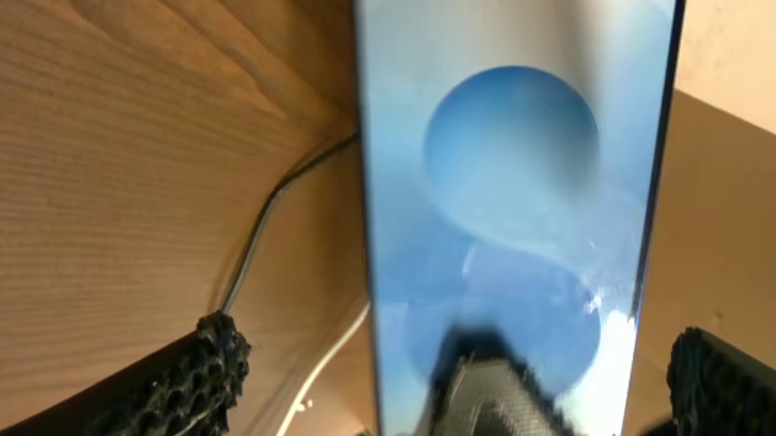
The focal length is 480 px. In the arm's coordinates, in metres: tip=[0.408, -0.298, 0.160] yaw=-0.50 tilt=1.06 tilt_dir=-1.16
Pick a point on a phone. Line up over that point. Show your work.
Phone: pixel (518, 32)
Where the gripper would land: (18, 23)
Gap right in the picture ≈ 0.059 m
Gap up in the picture ≈ 0.027 m
Picture right, in the arm's axes = (cos(yaw), sin(yaw)) = (cos(-0.50), sin(-0.50)) = (0.878, -0.479)
Picture up, in the arm's axes = (-sin(yaw), cos(yaw)) = (0.479, 0.878)
Move = gap right × picture right + gap up × picture up = 0.059 × (0.878, -0.479) + 0.027 × (0.479, 0.878) = (0.065, -0.005) m
New position = tip + move = (0.408, -0.298) + (0.065, -0.005) = (0.473, -0.303) m
Distance to move = √(0.065² + (-0.005)²) = 0.065 m
Lined up before moving (within 0.02 m)? 0.065 ≥ 0.02, so no
